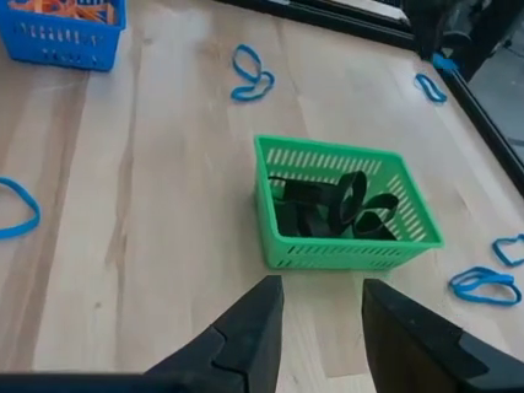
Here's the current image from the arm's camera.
Input: Which way must the blue basket at (47, 38) move to be centred horizontally in the photo, right or left? Format: JSON
Output: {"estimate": "right"}
Input: The blue basket at (47, 38) needs to end up where the green basket at (295, 159) is; how far left/right, up/down and forward/back should it go by the camera's axes? (Unit: inches) Use signs: + is left and down and forward. Format: JSON
Output: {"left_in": -9.1, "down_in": 4.4, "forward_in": -0.1}
